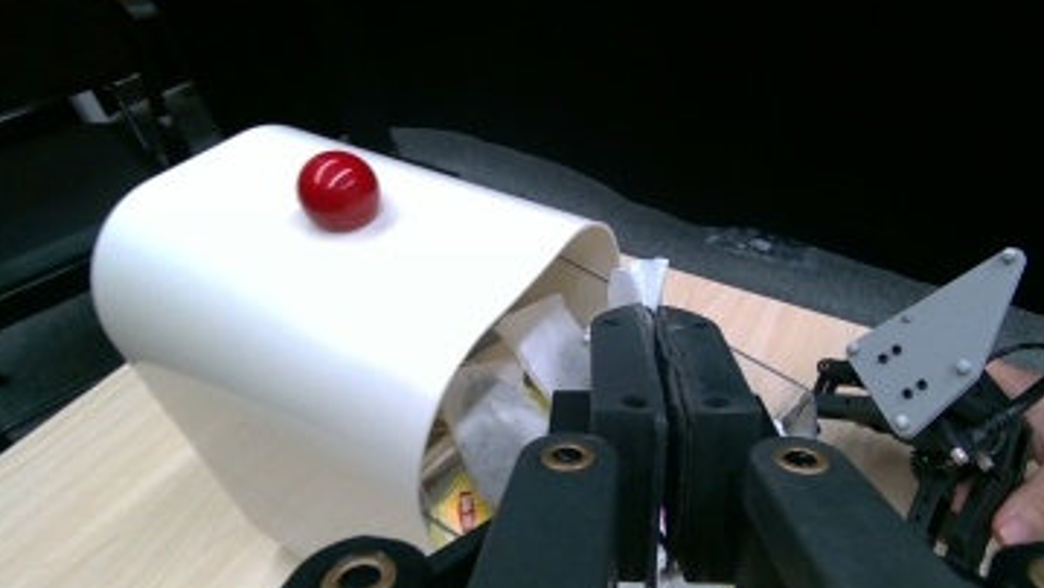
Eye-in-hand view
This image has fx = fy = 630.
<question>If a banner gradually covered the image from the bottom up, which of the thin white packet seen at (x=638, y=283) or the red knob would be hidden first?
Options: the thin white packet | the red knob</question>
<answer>the thin white packet</answer>
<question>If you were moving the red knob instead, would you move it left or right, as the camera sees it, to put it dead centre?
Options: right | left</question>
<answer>right</answer>
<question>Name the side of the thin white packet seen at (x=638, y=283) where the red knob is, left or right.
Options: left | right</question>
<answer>left</answer>
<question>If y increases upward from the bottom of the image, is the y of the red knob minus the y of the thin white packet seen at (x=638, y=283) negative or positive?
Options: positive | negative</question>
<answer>positive</answer>
